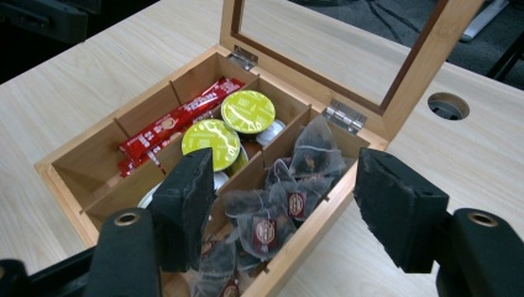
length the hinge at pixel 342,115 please The real-world length of the hinge at pixel 342,115 comes to approximately 3.7cm.
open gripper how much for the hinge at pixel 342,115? The hinge at pixel 342,115 is approximately 1.9cm in width.
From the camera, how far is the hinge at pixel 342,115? Seen from the camera, the hinge at pixel 342,115 lies at a depth of 25.4cm.
